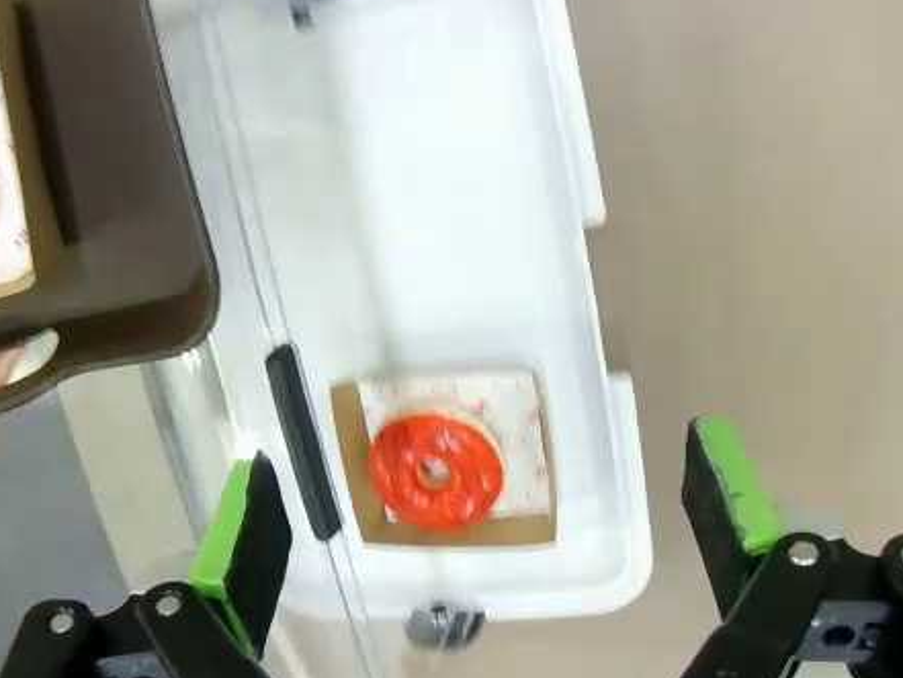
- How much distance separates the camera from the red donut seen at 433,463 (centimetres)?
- The camera is separated from the red donut seen at 433,463 by 48.7cm.
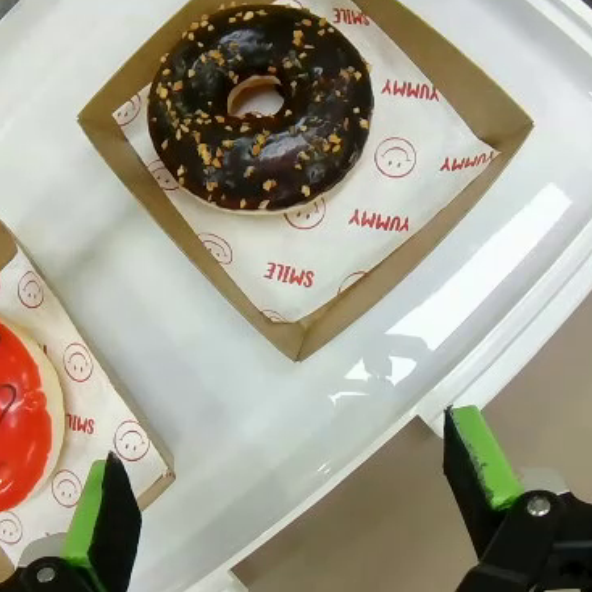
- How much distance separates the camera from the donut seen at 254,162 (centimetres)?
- The camera is separated from the donut seen at 254,162 by 21.7cm.
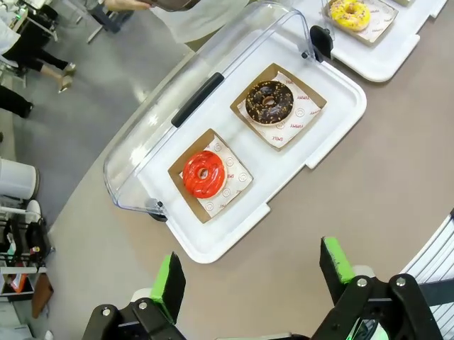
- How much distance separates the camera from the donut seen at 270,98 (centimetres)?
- The camera is separated from the donut seen at 270,98 by 47.4cm.
